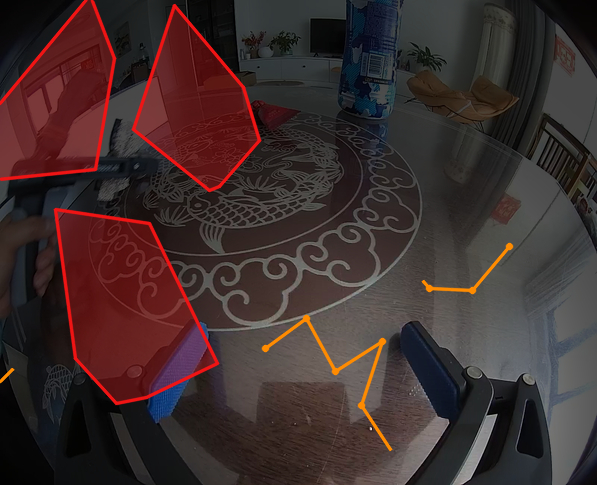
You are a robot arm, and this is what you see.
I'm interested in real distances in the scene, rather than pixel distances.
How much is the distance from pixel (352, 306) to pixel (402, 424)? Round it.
0.07 m
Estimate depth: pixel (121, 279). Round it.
0.13 m, roughly.
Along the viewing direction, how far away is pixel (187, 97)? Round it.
About 0.46 m from the camera.
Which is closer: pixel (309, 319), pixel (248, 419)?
Pixel (248, 419) is closer to the camera.
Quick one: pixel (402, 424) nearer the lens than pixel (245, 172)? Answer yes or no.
yes
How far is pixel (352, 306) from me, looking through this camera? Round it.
Estimated at 0.13 m.
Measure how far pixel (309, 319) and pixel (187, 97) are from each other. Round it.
0.66 m or so.
